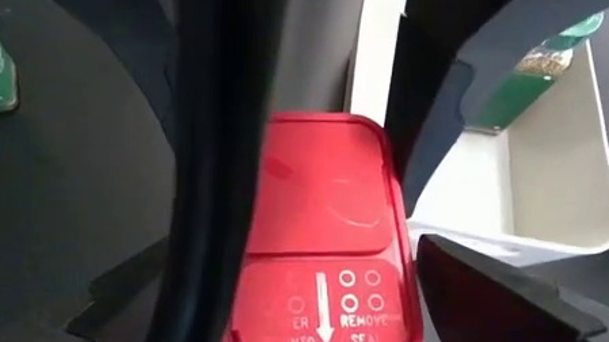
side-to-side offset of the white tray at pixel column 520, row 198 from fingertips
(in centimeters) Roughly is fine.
right by 16 centimeters
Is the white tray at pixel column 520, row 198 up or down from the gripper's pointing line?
down
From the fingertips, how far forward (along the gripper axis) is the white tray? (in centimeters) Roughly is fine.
17 centimeters
